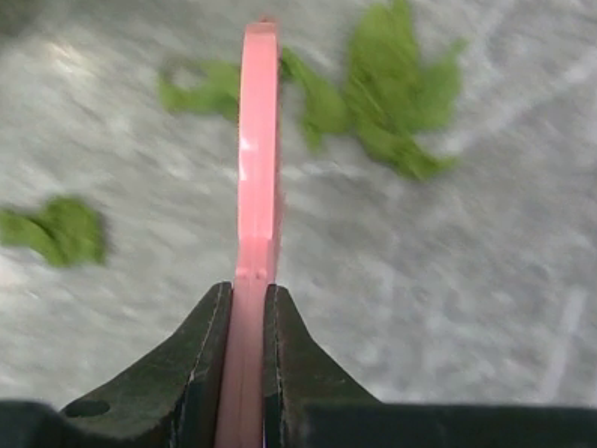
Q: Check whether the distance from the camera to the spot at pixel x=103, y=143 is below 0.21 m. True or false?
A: False.
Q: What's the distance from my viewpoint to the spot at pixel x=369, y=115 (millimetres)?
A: Looks like 357 mm.
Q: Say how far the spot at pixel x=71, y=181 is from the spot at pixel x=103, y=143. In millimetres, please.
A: Looks like 28 mm.
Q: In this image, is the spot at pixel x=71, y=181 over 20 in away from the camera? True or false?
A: False.
